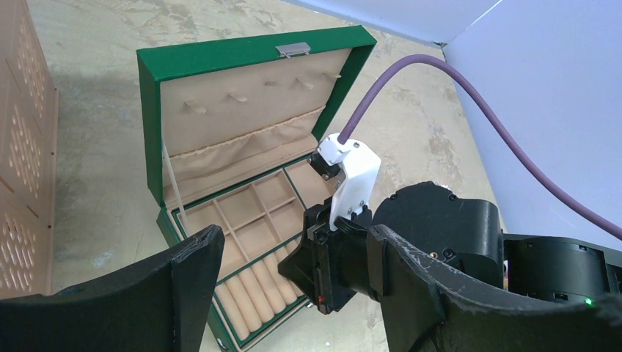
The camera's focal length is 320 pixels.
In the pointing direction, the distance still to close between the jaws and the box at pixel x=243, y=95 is 17.1 cm.
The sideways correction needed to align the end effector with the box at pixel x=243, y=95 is 5.9 cm left.
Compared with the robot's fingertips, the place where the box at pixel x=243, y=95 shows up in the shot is higher.
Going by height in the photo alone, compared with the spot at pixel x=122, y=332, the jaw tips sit higher.
